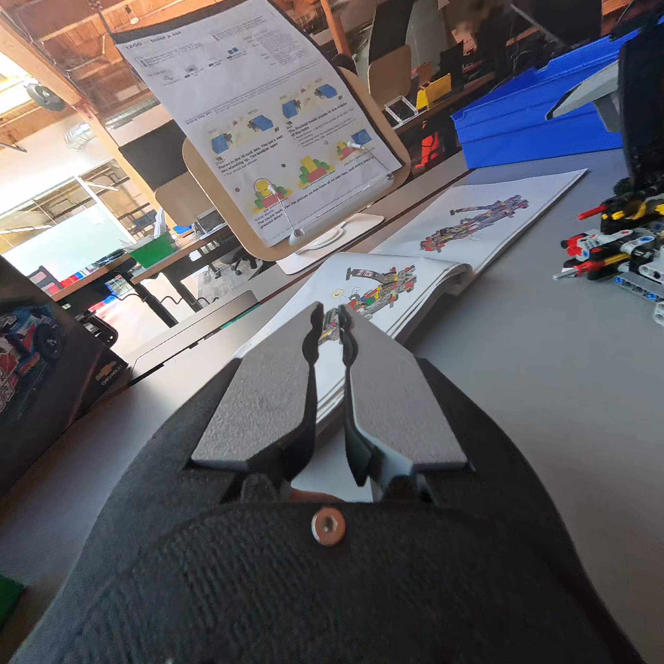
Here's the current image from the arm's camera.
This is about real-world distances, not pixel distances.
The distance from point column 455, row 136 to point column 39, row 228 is 6.6 m.
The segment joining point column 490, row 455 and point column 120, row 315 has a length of 5.1 m.
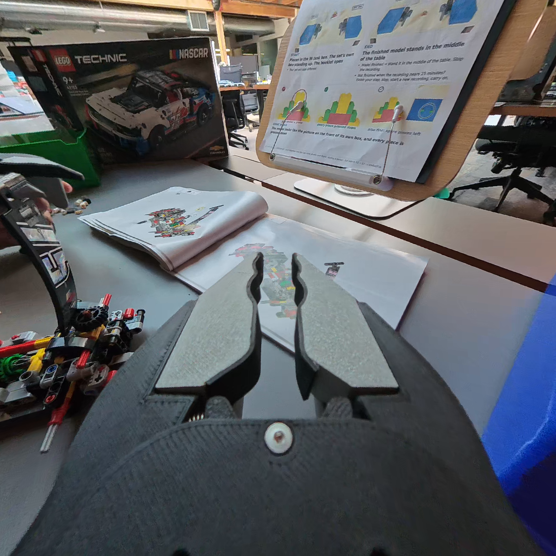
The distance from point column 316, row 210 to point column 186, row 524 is 0.4 m.
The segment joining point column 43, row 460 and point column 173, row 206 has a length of 0.4 m.
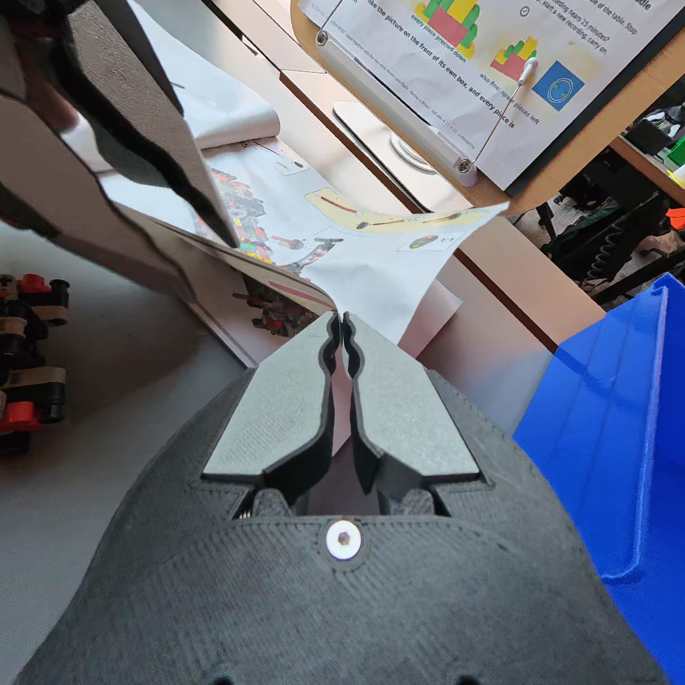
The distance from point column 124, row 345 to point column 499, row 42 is 0.4 m.
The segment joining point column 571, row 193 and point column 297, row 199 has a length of 2.2 m.
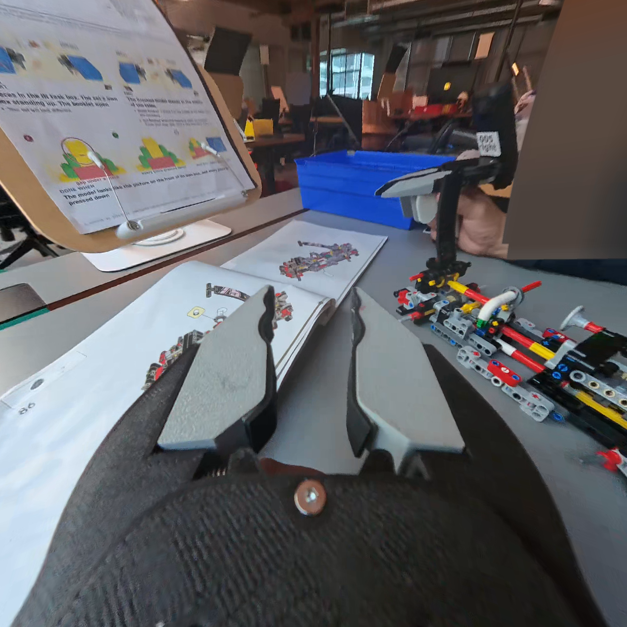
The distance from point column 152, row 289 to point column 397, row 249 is 0.4 m.
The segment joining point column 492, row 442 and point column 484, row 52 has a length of 7.5 m.
